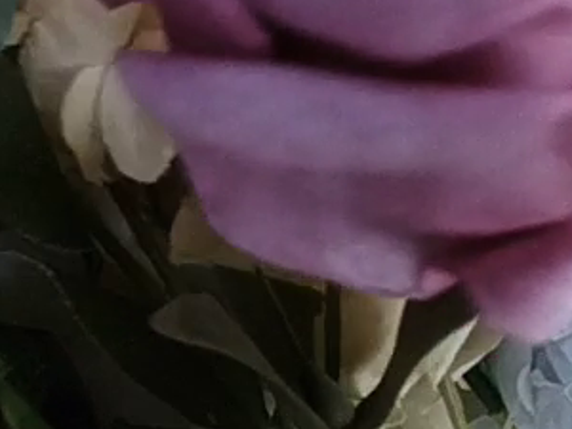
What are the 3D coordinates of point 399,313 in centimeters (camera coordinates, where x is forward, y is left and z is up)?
(8.5, -1.4, -1.3)

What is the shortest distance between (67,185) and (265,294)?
31 millimetres

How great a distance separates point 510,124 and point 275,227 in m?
0.023

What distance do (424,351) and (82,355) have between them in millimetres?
46

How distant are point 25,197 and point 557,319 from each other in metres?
0.068

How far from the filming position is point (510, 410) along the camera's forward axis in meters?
0.119

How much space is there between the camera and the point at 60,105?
3.37 inches

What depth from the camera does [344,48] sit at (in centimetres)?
5.7

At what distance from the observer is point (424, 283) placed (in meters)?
0.061

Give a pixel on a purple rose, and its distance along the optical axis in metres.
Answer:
(393, 48), 0.056 metres

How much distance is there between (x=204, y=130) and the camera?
0.061m

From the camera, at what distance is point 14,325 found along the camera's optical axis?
0.291 ft

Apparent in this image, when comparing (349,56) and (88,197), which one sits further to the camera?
(88,197)

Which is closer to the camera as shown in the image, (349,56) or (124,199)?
(349,56)

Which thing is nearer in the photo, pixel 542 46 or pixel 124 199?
pixel 542 46

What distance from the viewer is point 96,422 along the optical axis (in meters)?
0.096

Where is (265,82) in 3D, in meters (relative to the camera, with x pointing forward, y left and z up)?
(0.059, 0.002, 0.012)

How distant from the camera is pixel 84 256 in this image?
0.303ft
